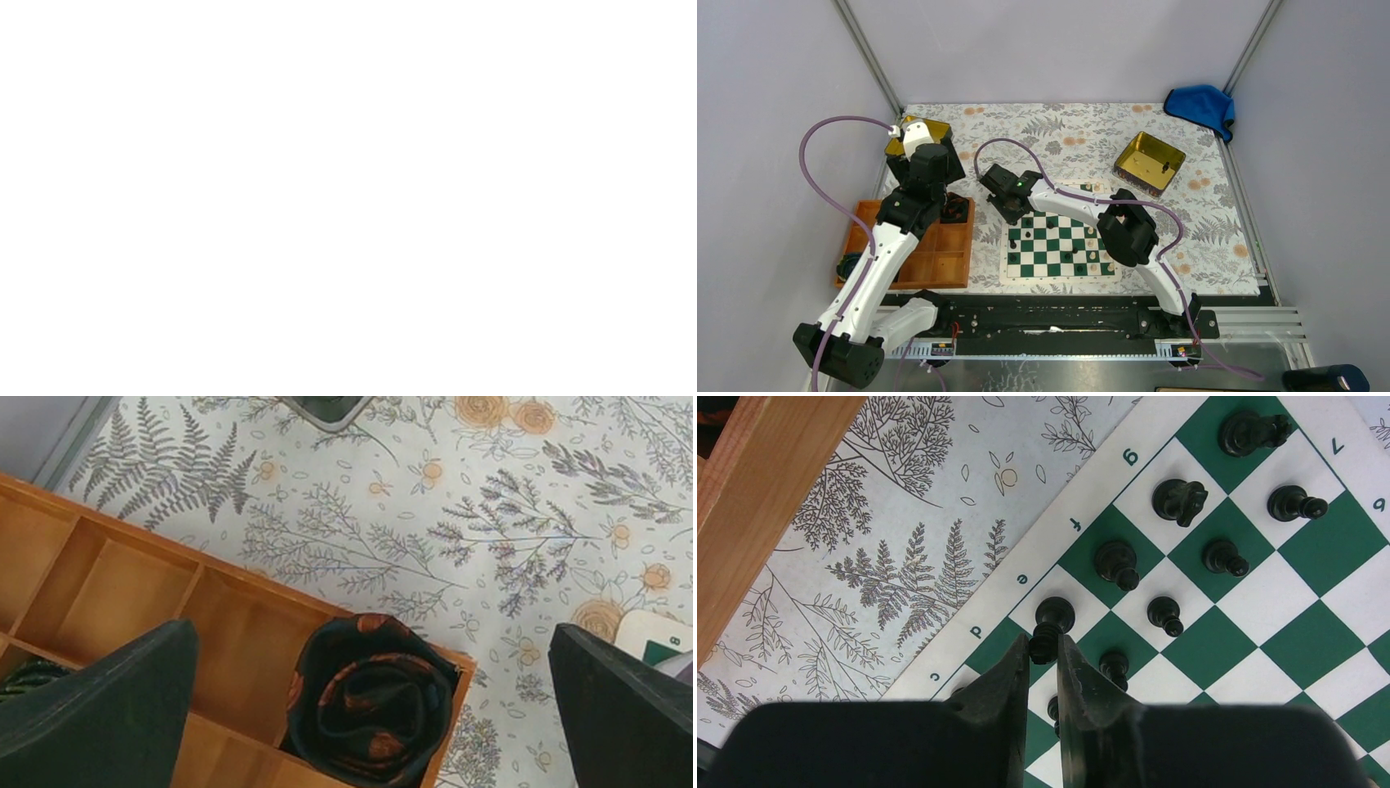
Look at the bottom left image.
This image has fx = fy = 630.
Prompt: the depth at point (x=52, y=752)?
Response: roughly 8.8 centimeters

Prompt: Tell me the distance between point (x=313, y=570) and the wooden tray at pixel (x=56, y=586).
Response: roughly 15.9 centimeters

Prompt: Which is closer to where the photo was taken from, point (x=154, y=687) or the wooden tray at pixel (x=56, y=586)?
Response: point (x=154, y=687)

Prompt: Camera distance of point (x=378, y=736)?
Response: roughly 34.8 centimeters

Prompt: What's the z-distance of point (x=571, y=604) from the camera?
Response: roughly 41.1 centimeters

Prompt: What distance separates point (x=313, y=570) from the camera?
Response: roughly 42.4 centimeters

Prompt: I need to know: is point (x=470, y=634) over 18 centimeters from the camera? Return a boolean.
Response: true

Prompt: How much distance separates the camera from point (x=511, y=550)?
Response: roughly 42.2 centimeters

